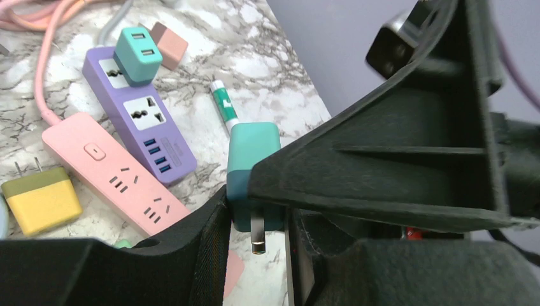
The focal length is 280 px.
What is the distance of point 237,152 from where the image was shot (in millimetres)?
131

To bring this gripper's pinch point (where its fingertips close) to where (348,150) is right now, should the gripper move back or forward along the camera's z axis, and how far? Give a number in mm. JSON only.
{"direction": "back", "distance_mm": 47}

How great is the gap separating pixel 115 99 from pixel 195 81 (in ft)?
0.417

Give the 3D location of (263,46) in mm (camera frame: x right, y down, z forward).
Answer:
(-17, -202, 506)

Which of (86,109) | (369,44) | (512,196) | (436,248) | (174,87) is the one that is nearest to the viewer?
(436,248)

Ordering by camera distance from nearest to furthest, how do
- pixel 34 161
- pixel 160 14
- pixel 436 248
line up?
pixel 436 248
pixel 34 161
pixel 160 14

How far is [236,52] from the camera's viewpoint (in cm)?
45.5

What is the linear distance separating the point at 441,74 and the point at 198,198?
28.2 cm

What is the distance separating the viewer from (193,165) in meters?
0.305

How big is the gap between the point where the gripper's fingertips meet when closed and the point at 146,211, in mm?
162

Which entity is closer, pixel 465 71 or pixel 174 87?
pixel 465 71

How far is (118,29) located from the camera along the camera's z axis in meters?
0.336

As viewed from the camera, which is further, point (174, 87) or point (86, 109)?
point (174, 87)

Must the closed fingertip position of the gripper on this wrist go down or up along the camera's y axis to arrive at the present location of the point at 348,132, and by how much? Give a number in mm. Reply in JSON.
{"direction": "up", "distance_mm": 28}

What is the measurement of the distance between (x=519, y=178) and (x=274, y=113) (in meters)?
0.363

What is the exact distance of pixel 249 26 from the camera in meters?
0.500

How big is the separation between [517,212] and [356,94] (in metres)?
0.459

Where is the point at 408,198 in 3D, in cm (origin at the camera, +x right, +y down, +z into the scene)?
(4.8, 1.5, 9.7)

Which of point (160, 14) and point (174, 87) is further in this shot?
point (160, 14)

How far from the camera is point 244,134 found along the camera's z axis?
13.9cm

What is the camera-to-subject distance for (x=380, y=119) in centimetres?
10.9

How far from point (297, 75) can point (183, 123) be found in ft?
0.904

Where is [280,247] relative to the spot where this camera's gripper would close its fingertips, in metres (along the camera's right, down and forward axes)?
(0.018, 0.106, 0.231)

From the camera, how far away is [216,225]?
0.095 m

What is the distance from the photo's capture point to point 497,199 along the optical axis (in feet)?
0.272

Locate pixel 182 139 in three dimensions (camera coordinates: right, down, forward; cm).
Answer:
(-10.0, -1.9, 30.7)

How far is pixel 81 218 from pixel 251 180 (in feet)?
0.758
